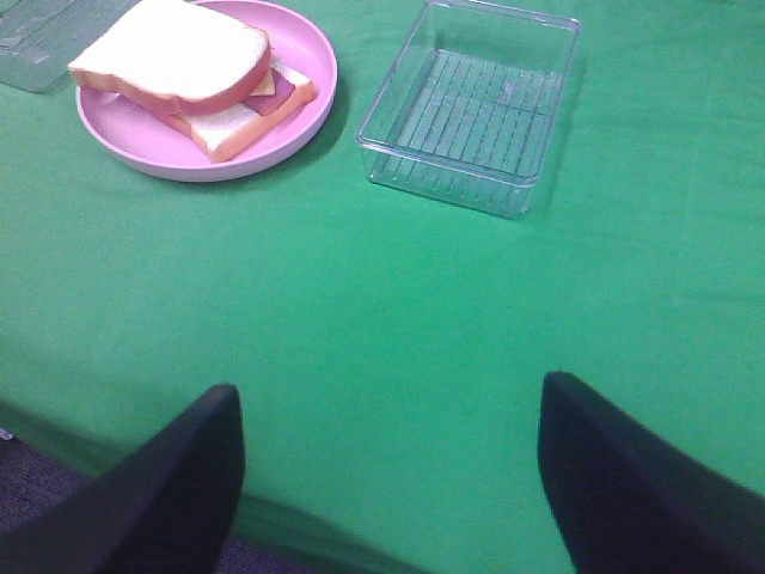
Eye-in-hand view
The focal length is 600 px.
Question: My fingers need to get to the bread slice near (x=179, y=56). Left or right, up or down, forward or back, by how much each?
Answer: Left 149 mm, up 57 mm and forward 398 mm

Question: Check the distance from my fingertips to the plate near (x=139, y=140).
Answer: 420 mm

